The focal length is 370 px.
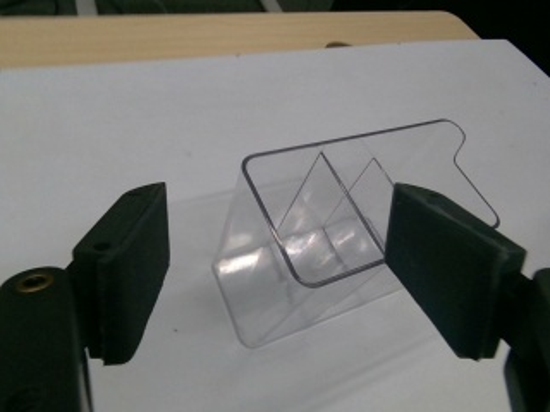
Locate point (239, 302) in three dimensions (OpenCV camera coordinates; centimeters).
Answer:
(-2.2, 5.9, 22.5)

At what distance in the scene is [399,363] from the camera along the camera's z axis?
0.234m

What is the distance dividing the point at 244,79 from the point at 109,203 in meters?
0.171

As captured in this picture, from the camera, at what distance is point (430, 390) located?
229 millimetres

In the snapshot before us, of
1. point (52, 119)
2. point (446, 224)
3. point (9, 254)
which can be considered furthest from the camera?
point (52, 119)

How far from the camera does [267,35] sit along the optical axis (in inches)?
16.46

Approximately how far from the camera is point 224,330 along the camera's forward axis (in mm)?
217

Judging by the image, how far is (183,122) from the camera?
0.293 metres

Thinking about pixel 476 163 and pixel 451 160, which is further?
pixel 476 163

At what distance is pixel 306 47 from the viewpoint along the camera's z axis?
42.5 centimetres

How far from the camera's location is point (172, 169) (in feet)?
0.876

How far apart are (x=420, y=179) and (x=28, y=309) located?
21.3 cm

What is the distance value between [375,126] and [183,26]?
0.227m

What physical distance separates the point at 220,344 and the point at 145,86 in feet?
0.705

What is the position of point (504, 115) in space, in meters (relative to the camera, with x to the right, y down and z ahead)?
(0.245, -0.097, 0.413)

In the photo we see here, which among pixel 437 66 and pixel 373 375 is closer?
pixel 373 375

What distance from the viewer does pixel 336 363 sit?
223 mm

